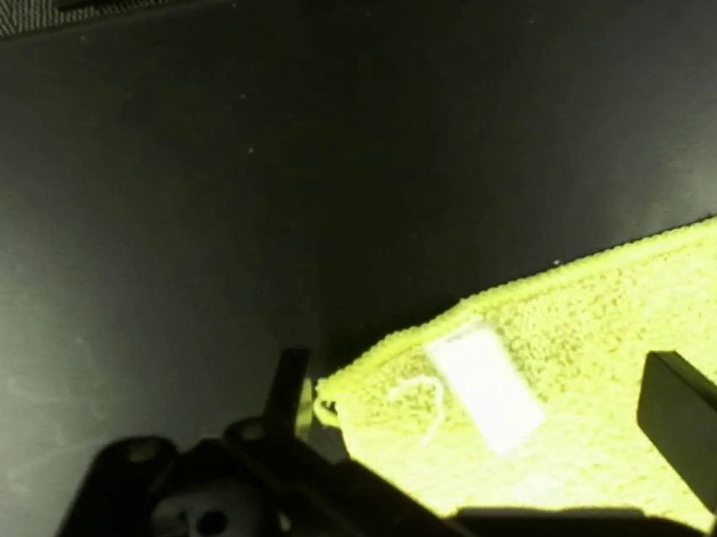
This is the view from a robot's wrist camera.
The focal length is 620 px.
**Question:** open gripper how much for the white label, in inches?
**Answer:** about 0.7 inches

**Question:** So how far away from us is the white label in this picture, in inches?
**Answer:** about 7.0 inches

